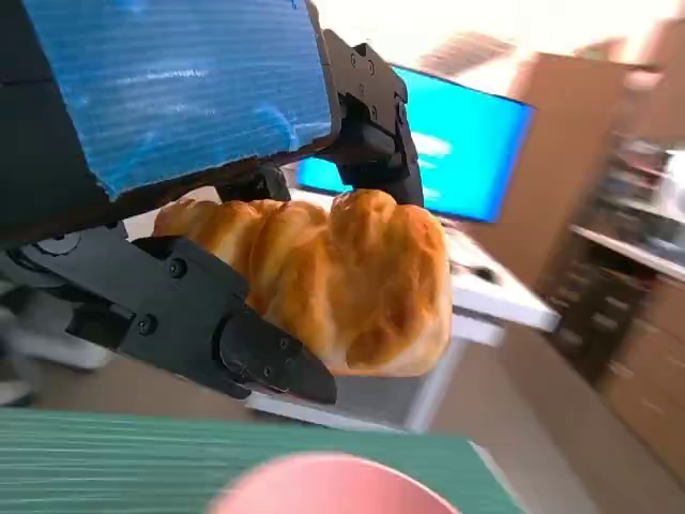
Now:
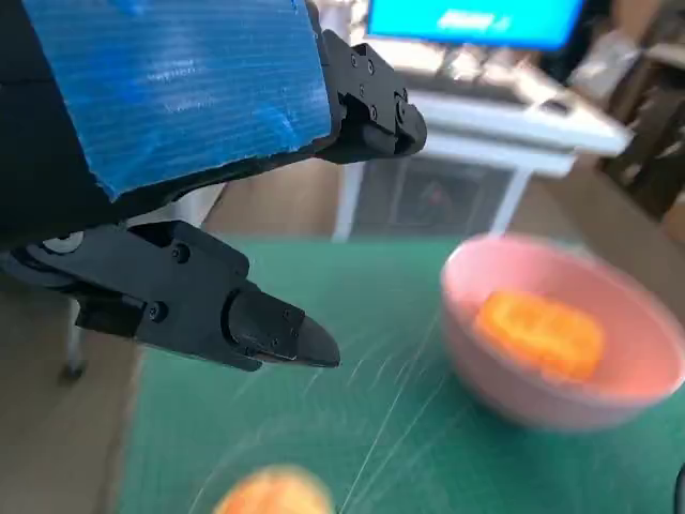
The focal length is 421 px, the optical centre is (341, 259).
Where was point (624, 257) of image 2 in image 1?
[567, 435]
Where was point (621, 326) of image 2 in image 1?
out of view
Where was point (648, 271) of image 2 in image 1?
[592, 453]
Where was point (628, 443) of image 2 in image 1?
out of view
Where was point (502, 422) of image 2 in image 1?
out of view
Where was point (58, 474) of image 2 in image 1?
out of view
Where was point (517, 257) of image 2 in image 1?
[354, 493]
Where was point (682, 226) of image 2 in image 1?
[621, 405]
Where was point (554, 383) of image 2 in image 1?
out of view
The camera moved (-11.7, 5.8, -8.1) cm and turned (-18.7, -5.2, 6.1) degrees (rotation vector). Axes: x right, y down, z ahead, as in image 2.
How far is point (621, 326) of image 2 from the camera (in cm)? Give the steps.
Match in image 1: out of view, so can't triangulate
Depth ≈ 34.1 cm
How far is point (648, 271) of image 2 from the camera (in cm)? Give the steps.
Match in image 1: (592, 453)
Lens distortion: small
With the camera's turn undone = (592, 453) rotated by (18.7, 5.2, -6.1) degrees = (635, 282)
Disparity in x = 635 − 648 = -13 px
Pixels from centre = 635 − 341 = 294 px
Depth = (focal length × move right − pixels from centre × move ahead) / disparity = (421 × (-11.7) − 294 × (-8.1)) / (-13) = (-4925.7 − (-2381.4)) / (-13) = -2544.3 / (-13) = 195.7 cm
